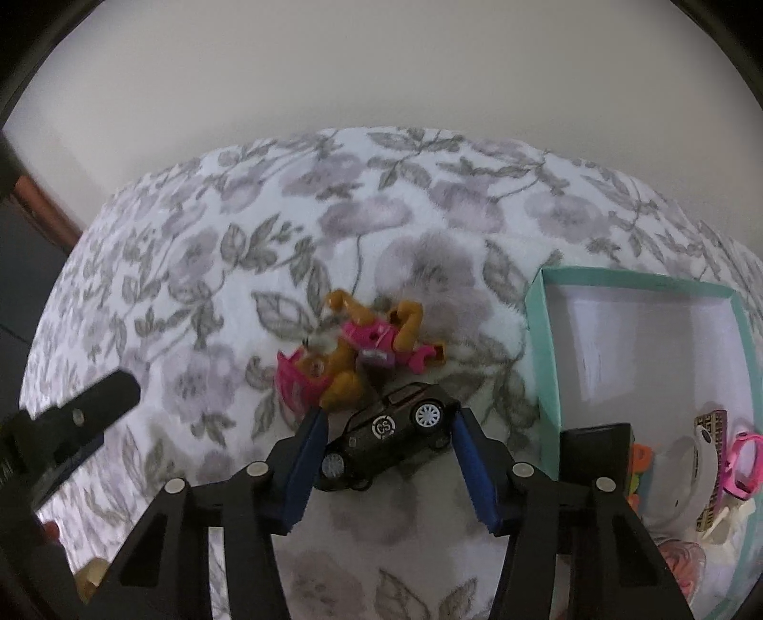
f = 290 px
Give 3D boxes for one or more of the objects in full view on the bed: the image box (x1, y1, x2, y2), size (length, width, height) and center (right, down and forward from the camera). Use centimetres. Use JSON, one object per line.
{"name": "pink and orange toy figure", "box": [326, 289, 445, 374], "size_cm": [5.8, 3.4, 2.6], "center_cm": [0.2, 1.5, 14.5]}

